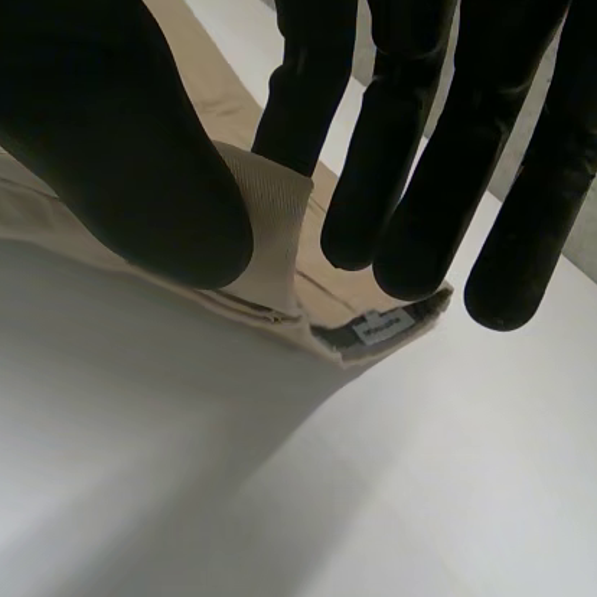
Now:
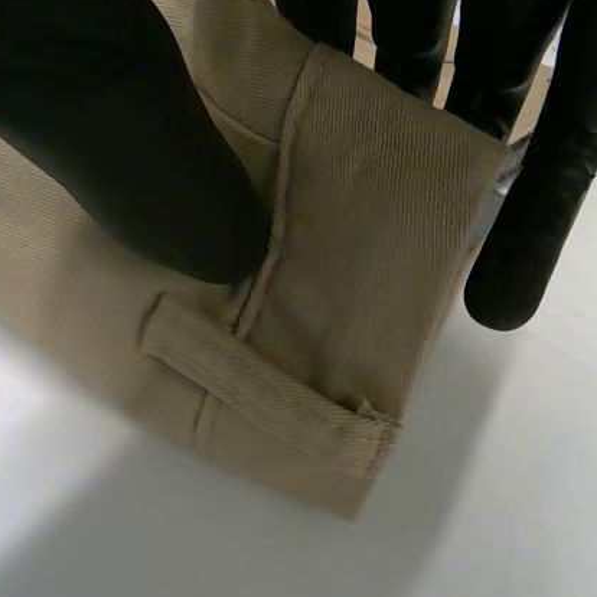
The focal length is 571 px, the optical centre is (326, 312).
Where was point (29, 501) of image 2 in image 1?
[16, 525]
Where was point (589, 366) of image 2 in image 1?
[377, 494]
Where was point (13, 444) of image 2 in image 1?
[12, 491]
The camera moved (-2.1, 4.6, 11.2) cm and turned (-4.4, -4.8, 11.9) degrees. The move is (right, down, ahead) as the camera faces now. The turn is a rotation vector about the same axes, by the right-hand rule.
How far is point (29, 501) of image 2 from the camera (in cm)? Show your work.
Same point in image 1: (16, 525)
Lens distortion: small
Corrected for the turn = (16, 525) rotated by (4.4, 4.8, -11.9) degrees = (125, 520)
Disparity in x = 125 - 29 = 96 px
Pixels from centre = 125 - 326 = -201 px
Depth = (focal length · move right - pixels from centre · move ahead) / disparity = (571 · (-2.1) - (-201) · 11.2) / 96 = (-1199.1 - (-2251.2)) / 96 = 1052.1 / 96 = 11.0 cm
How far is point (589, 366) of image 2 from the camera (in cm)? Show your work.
Same point in image 1: (377, 494)
Lens distortion: small
Corrected for the turn = (377, 494) rotated by (4.4, 4.8, -11.9) degrees = (456, 430)
Disparity in x = 456 - 589 = -133 px
Pixels from centre = 456 - 326 = 130 px
Depth = (focal length · move right - pixels from centre · move ahead) / disparity = (571 · (-2.1) - 130 · 11.2) / (-133) = (-1199.1 - 1456) / (-133) = -2655.1 / (-133) = 20.0 cm
